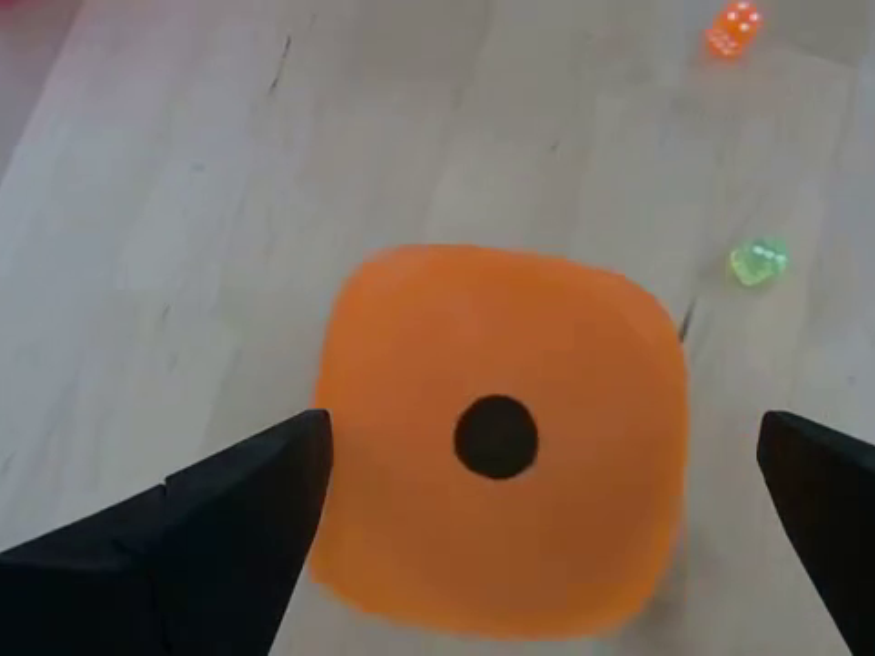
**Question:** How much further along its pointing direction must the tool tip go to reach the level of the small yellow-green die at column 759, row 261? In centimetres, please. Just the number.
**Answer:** 11.9

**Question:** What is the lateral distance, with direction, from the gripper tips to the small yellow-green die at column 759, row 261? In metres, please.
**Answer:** right by 0.092

